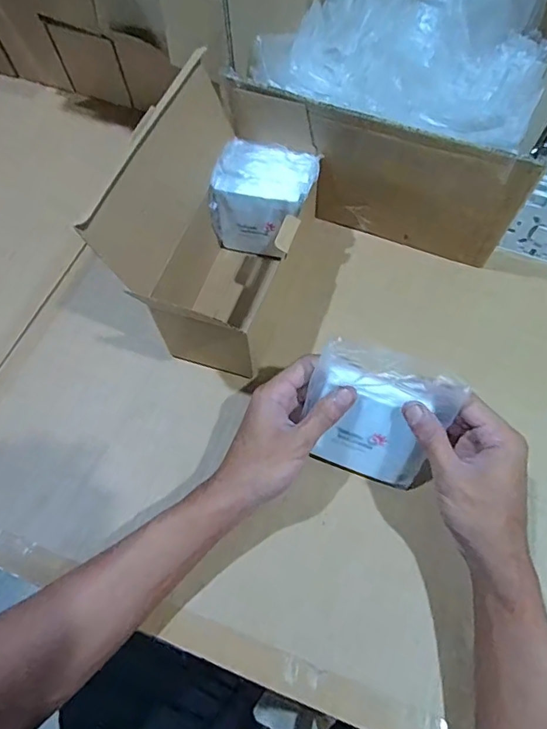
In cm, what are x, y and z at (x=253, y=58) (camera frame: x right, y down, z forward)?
(-2.0, -30.0, 44.0)

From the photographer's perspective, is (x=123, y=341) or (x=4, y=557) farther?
(x=123, y=341)

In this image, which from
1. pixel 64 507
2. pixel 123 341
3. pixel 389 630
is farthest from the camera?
pixel 123 341

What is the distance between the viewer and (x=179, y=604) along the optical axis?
38.4 centimetres

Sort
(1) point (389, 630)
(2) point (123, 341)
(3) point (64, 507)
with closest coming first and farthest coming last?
(1) point (389, 630)
(3) point (64, 507)
(2) point (123, 341)

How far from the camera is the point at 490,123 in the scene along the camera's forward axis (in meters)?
0.470

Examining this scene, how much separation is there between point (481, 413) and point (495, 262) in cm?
25.1

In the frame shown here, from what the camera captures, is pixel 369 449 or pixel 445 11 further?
pixel 445 11

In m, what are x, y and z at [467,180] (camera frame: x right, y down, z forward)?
(0.174, -0.166, 0.407)

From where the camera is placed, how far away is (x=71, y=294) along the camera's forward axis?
20.24 inches

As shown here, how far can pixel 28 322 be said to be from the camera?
497 mm

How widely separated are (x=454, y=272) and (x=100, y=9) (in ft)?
1.646

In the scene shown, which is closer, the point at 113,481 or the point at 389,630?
the point at 389,630

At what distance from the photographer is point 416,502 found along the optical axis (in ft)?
1.340

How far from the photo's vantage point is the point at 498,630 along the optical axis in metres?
0.319

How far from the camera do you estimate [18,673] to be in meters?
0.314

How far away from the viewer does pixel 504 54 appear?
52.6 centimetres

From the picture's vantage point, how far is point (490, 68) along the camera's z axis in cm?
51.5

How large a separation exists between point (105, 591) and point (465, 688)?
0.269 meters

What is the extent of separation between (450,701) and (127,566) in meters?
0.253

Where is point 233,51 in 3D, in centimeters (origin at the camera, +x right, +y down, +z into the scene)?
(-3.7, -28.7, 41.2)

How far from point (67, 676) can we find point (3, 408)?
0.242 m

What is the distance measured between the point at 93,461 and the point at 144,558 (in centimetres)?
13.2
